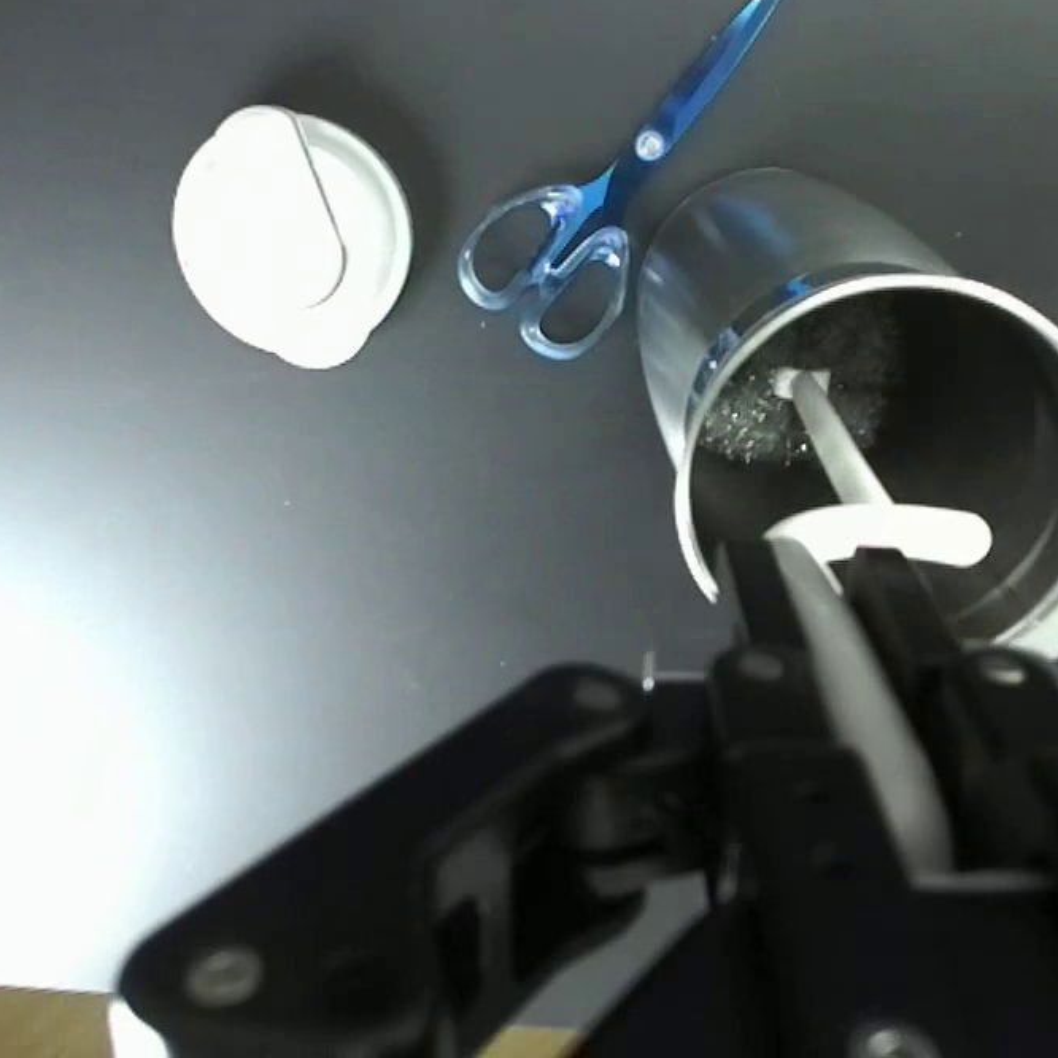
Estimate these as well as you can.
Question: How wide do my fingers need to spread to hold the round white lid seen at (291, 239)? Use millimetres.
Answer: Approximately 88 millimetres.

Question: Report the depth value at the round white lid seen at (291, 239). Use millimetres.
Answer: Approximately 429 millimetres.

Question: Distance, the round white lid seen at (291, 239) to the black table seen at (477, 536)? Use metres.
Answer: Approximately 0.139 metres.

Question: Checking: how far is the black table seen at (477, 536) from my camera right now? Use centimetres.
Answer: Approximately 48.3 centimetres.

